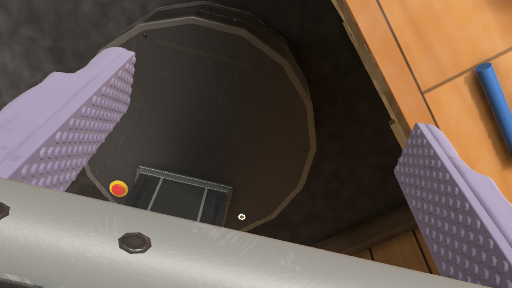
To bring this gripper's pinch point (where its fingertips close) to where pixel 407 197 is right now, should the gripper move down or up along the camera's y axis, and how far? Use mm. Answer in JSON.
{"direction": "down", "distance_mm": 32}

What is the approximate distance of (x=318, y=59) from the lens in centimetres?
128.0

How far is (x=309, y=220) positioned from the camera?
4.976 feet

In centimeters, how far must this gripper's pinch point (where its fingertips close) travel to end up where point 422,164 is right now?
6.0

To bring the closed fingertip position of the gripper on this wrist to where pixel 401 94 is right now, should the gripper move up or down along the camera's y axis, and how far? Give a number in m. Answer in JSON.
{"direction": "up", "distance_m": 0.047}

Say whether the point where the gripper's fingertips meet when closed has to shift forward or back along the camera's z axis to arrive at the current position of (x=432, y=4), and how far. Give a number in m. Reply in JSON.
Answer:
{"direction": "forward", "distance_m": 0.318}

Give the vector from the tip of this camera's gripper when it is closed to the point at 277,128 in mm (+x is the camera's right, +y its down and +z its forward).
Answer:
(45, -25, 917)

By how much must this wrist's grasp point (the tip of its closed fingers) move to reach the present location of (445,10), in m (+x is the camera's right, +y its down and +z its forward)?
(0.199, -0.133, 0.321)

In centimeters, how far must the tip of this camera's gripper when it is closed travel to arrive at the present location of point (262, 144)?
93.7

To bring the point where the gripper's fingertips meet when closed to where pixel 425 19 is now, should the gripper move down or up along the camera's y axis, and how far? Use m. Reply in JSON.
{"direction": "up", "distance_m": 0.125}

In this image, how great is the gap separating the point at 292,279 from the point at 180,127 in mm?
1060

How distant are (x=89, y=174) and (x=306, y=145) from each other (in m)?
0.550

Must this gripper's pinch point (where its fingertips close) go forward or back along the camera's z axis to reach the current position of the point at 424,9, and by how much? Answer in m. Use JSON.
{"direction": "forward", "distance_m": 0.321}

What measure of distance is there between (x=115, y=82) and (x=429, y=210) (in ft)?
0.368

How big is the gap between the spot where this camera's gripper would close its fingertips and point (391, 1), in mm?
376

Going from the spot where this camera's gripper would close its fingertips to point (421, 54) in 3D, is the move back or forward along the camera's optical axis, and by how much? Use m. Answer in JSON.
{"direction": "forward", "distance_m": 0.343}

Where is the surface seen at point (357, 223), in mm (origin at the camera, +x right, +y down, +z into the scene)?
(329, 258, 1514)

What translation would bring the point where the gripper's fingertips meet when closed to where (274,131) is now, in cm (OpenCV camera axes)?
(3.8, -1.8, 92.1)

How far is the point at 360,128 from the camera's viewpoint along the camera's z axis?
1365 mm

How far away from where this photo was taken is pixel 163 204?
1.060 m
